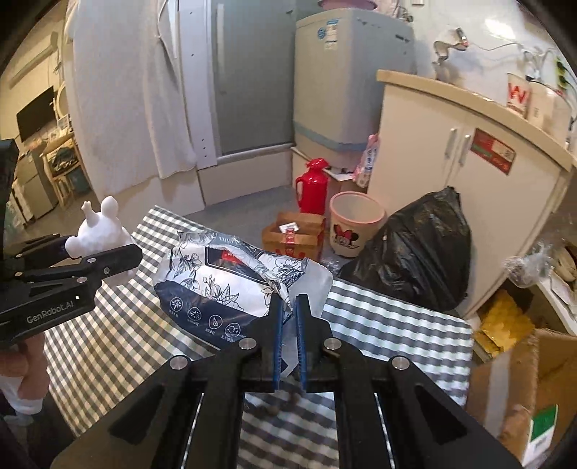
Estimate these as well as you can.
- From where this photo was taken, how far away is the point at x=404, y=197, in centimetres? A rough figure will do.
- 78 centimetres
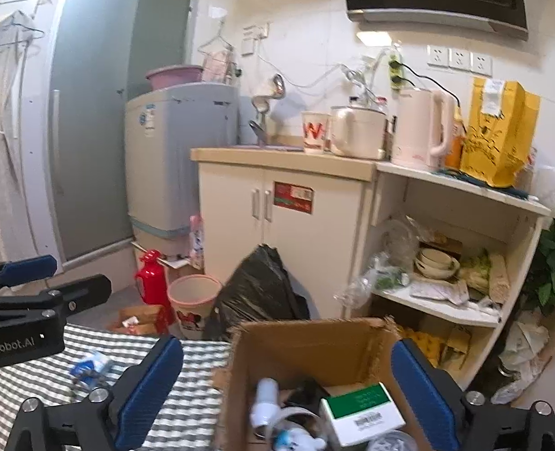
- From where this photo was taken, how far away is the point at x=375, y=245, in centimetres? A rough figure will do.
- 81 centimetres
